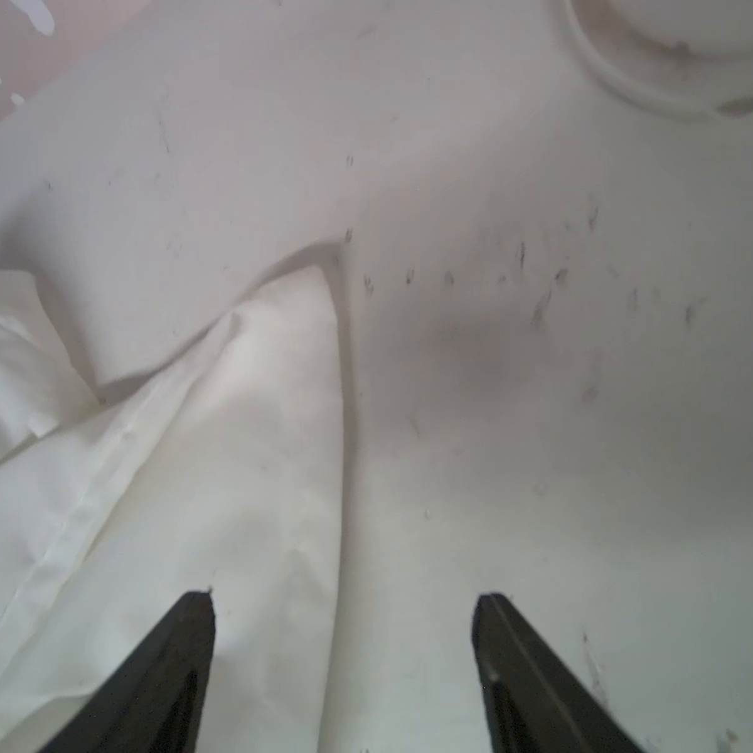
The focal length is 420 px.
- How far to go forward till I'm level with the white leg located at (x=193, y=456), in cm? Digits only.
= 8.3
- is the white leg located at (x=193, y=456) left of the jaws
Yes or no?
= yes
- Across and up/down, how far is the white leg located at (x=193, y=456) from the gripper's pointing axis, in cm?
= left: 6.4, down: 2.3
